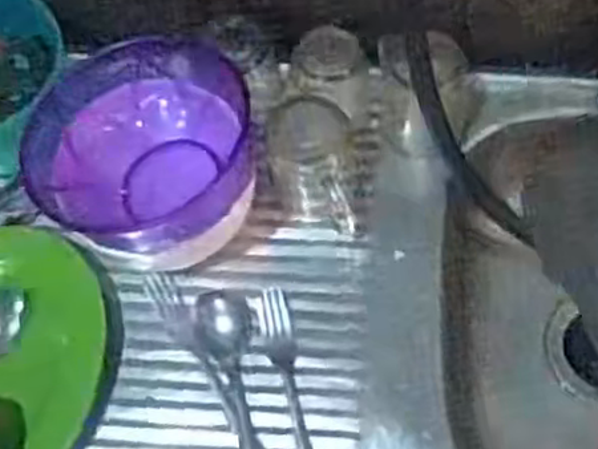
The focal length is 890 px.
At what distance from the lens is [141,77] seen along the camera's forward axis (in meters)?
0.683

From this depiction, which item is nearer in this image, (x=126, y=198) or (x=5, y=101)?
(x=126, y=198)

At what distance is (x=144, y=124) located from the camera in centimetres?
68.5

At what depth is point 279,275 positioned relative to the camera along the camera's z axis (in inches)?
27.15

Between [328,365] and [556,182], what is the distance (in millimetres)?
342

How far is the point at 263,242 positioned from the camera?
2.304 feet

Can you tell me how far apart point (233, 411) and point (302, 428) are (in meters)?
0.051

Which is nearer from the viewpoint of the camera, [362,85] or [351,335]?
[351,335]

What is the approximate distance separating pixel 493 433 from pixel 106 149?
1.229 ft

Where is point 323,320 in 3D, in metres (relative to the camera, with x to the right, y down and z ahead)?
(0.019, 0.073, 0.678)

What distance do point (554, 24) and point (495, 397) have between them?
1.004 feet

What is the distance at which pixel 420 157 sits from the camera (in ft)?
2.389

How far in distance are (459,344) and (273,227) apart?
18.0 centimetres

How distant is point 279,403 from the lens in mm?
652

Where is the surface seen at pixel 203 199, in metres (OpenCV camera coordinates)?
(-0.070, -0.018, 0.675)

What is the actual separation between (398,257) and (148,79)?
0.759 ft

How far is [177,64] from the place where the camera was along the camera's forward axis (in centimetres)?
68.8

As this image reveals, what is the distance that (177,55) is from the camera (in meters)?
0.688

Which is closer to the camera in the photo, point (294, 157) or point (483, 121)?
point (294, 157)

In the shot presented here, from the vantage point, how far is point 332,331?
2.212ft

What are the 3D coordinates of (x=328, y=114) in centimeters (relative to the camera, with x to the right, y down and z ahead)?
(2.3, -8.1, 65.9)
